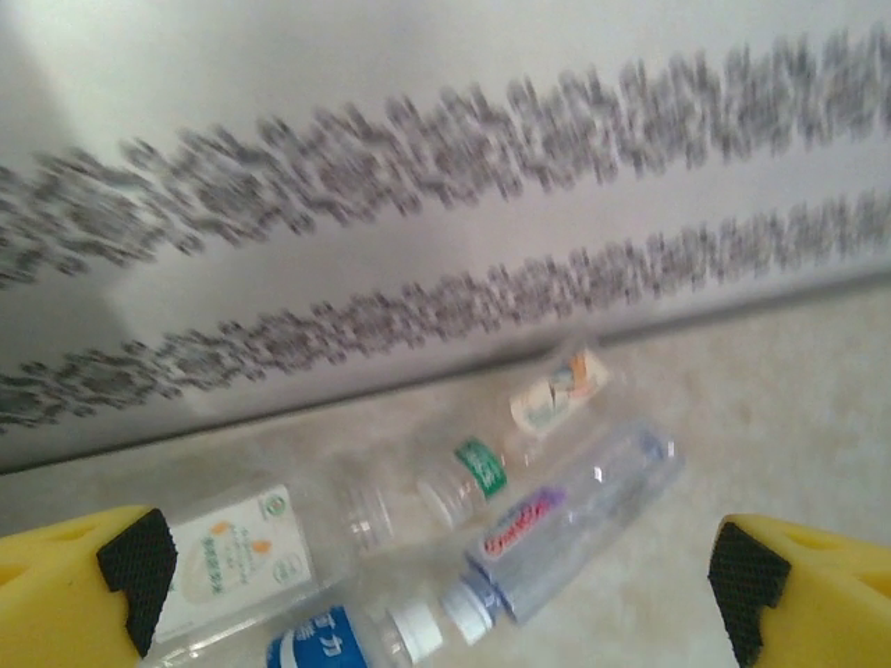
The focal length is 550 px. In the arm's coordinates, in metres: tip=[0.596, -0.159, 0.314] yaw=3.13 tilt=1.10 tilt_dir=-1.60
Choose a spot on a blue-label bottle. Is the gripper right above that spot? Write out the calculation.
Blue-label bottle: pixel (329, 643)
Where the gripper would land: below the image
Gap right in the image ≈ -0.049 m
Gap up in the image ≈ 0.014 m
Image right, in the arm's axes = (cos(yaw), sin(yaw)) = (cos(3.13), sin(3.13)) = (-1.000, 0.012)
Image up, in the arm's axes = (-sin(yaw), cos(yaw)) = (-0.012, -1.000)
Move = gap right × image right + gap up × image up = -0.049 × (-1.000, 0.012) + 0.014 × (-0.012, -1.000) = (0.049, -0.015) m
Target = tip + move = (0.596, -0.159) + (0.049, -0.015) = (0.645, -0.174) m
Distance to move = √(0.049² + (-0.015)²) = 0.051 m
Lined up (within 0.02 m)? 0.051 ≥ 0.02, so no
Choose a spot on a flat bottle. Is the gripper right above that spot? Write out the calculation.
Flat bottle: pixel (244, 551)
Where the gripper would land: below the image
Gap right in the image ≈ -0.107 m
Gap up in the image ≈ 0.063 m
Image right, in the arm's axes = (cos(yaw), sin(yaw)) = (cos(3.13), sin(3.13)) = (-1.000, 0.012)
Image up, in the arm's axes = (-sin(yaw), cos(yaw)) = (-0.012, -1.000)
Move = gap right × image right + gap up × image up = -0.107 × (-1.000, 0.012) + 0.063 × (-0.012, -1.000) = (0.106, -0.064) m
Target = tip + move = (0.596, -0.159) + (0.106, -0.064) = (0.702, -0.223) m
Distance to move = √(0.106² + (-0.064)²) = 0.124 m
Lined up (within 0.02 m)? 0.124 ≥ 0.02, so no
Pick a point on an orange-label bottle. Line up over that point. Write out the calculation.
Orange-label bottle: pixel (564, 390)
Where the gripper would land: below the image
Gap right in the image ≈ 0.091 m
Gap up in the image ≈ 0.167 m
Image right, in the arm's axes = (cos(yaw), sin(yaw)) = (cos(3.13), sin(3.13)) = (-1.000, 0.012)
Image up, in the arm's axes = (-sin(yaw), cos(yaw)) = (-0.012, -1.000)
Move = gap right × image right + gap up × image up = 0.091 × (-1.000, 0.012) + 0.167 × (-0.012, -1.000) = (-0.093, -0.166) m
Target = tip + move = (0.596, -0.159) + (-0.093, -0.166) = (0.503, -0.325) m
Distance to move = √((-0.093)² + (-0.166)²) = 0.190 m
Lined up before moving (within 0.02 m)? 0.190 ≥ 0.02, so no
